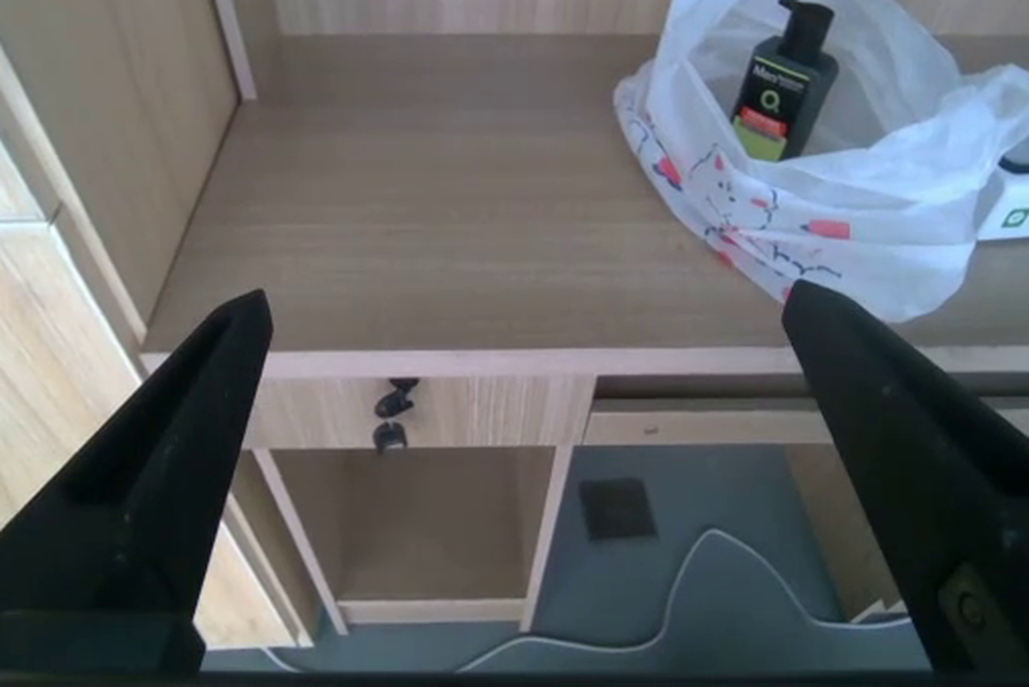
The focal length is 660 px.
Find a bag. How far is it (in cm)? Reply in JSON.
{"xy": [826, 184], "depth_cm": 40.2}
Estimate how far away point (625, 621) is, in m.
1.032
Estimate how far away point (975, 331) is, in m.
0.471
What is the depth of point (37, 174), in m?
0.349
